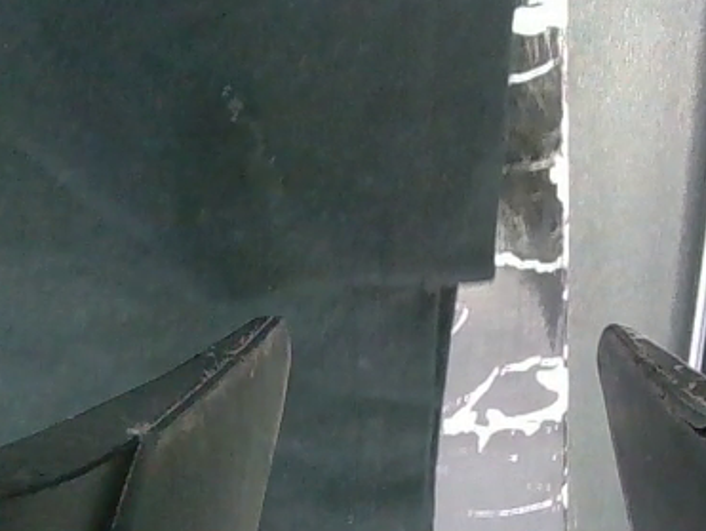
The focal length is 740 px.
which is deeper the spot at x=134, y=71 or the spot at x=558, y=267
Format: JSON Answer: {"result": "spot at x=558, y=267"}
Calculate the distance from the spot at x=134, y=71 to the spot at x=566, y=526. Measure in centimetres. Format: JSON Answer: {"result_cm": 18.8}
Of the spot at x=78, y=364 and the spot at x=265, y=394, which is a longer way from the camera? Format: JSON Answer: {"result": "spot at x=78, y=364"}
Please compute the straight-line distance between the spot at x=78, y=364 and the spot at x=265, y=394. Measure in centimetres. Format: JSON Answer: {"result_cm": 8.2}
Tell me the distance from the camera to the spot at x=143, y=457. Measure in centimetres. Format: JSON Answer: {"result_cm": 8.7}
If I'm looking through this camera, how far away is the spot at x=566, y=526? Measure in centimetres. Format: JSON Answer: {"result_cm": 23.8}
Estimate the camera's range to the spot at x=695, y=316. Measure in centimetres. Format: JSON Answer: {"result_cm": 18.5}
